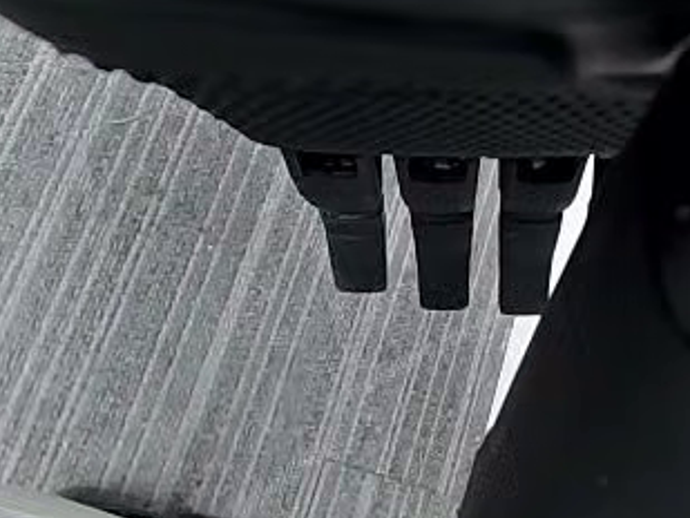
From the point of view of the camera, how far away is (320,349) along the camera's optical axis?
0.657 metres

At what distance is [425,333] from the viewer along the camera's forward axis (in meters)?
0.688

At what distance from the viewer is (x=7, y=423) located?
0.587 meters

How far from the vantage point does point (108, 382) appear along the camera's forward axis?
0.609 metres

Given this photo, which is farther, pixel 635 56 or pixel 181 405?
pixel 181 405

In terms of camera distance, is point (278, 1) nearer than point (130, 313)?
Yes

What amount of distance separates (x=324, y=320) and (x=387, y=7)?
0.619 meters

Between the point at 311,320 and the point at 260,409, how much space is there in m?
0.098

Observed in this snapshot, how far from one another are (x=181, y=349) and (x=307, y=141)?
0.564 meters

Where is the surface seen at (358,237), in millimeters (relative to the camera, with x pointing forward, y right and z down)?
(149, 4, -5)

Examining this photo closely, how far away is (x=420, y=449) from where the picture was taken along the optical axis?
0.653m

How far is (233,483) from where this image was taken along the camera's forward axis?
60.4 centimetres

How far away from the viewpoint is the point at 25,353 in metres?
0.605

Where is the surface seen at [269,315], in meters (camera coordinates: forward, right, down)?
(0.654, -0.068, 0.055)

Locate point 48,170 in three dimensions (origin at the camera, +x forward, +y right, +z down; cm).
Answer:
(65.0, -24.7, -7.1)

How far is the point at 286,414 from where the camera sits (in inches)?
24.89

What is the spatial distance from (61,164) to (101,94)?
75 mm

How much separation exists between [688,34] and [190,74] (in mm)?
44

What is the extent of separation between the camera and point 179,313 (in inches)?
25.12

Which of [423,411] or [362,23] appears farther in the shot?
[423,411]

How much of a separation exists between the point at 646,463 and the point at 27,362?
24.79 inches
